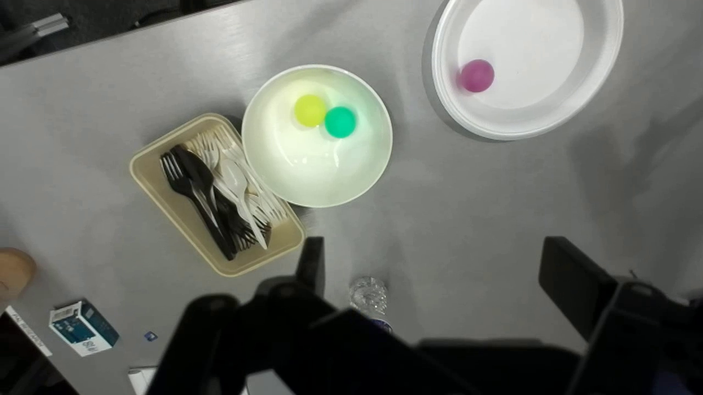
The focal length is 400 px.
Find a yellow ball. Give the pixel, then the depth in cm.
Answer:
(310, 109), 49.4 cm

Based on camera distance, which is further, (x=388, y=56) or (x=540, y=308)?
(x=540, y=308)

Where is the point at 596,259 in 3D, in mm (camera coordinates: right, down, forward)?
(407, 102, 675)

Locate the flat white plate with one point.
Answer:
(511, 131)

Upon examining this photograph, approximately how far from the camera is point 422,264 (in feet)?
2.18

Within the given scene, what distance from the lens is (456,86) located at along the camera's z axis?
0.51 meters

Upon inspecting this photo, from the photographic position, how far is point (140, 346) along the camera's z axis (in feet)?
2.38

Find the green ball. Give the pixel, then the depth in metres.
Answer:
(340,122), 0.498 metres

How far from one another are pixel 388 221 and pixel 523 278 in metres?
0.27

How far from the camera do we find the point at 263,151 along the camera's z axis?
510 mm

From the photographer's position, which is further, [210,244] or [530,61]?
[210,244]

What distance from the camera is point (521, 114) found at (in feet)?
1.76

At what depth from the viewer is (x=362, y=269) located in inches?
26.14

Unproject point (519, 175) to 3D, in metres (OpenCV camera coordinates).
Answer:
(0.244, -0.034, 0.591)

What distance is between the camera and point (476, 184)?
596 mm

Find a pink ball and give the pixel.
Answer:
(476,76)

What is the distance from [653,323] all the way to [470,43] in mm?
466

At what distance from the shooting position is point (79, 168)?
1.828 ft

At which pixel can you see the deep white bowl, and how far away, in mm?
(318,186), 535 mm

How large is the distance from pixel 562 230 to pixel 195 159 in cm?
56.2

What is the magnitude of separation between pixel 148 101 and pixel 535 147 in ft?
1.73

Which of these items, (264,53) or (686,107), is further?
(686,107)
